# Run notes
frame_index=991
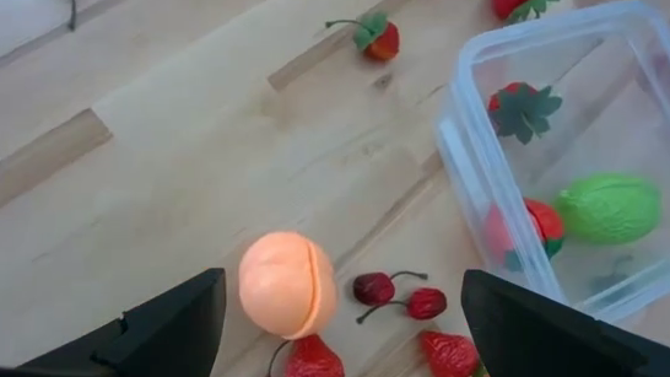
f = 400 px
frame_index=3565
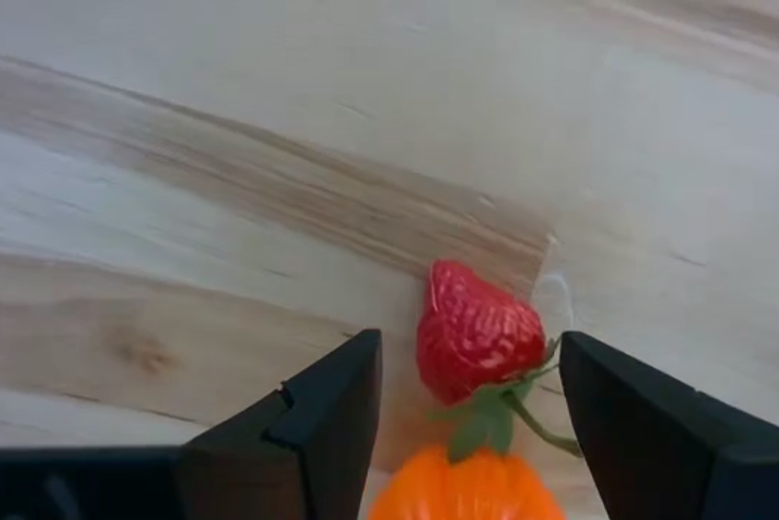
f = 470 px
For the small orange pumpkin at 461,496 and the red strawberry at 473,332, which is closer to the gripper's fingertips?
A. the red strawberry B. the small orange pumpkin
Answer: A.
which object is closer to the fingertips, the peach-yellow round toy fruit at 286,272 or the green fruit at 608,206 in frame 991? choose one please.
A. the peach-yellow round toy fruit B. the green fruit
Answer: A.
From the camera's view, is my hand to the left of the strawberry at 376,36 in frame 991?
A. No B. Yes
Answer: B.
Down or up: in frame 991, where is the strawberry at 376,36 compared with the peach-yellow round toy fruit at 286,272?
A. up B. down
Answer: A.
